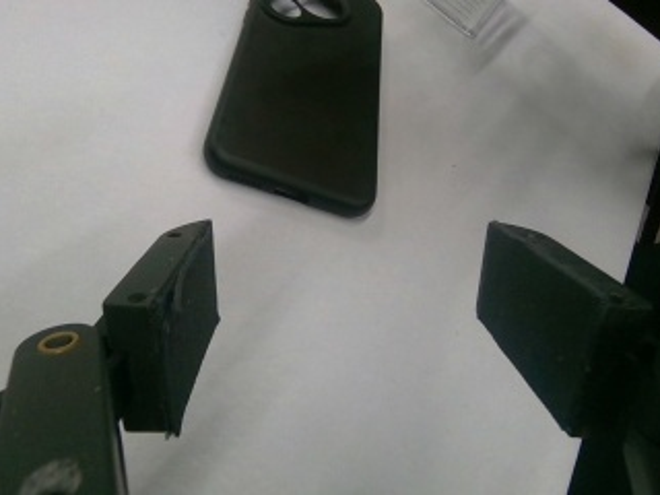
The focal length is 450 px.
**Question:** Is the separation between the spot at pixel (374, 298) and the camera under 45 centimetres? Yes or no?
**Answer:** Yes.

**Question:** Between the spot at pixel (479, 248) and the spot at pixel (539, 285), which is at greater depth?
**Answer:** spot at pixel (479, 248)

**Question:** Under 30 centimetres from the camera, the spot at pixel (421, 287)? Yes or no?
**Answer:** Yes.

